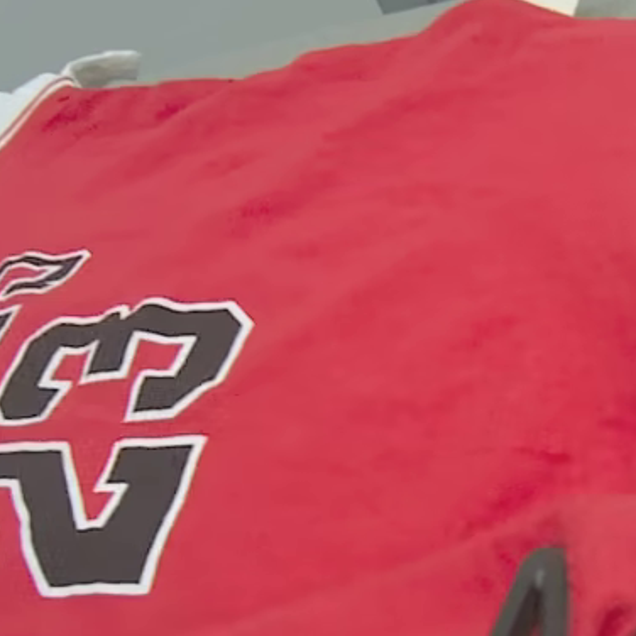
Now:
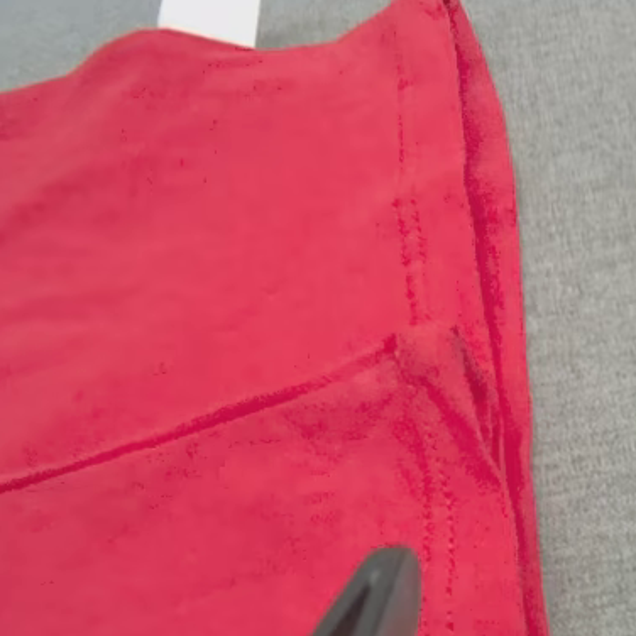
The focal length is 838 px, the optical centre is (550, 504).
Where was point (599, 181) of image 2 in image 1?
out of view
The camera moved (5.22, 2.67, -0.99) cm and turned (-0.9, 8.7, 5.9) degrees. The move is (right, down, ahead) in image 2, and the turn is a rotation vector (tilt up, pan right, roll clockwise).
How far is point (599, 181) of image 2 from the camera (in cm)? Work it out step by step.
In image 1: out of view, so can't triangulate
Depth by eye ≈ 20.0 cm
